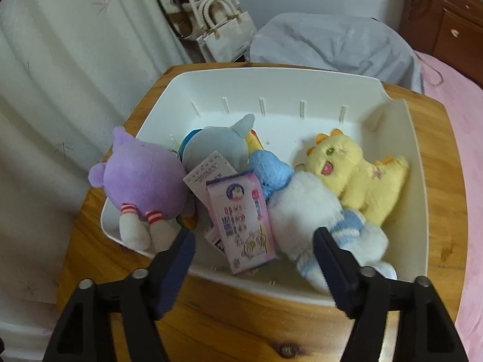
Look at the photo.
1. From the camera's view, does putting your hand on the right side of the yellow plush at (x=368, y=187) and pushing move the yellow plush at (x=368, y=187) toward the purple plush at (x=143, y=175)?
yes
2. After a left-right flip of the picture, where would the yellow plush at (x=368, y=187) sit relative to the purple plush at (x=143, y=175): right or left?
left
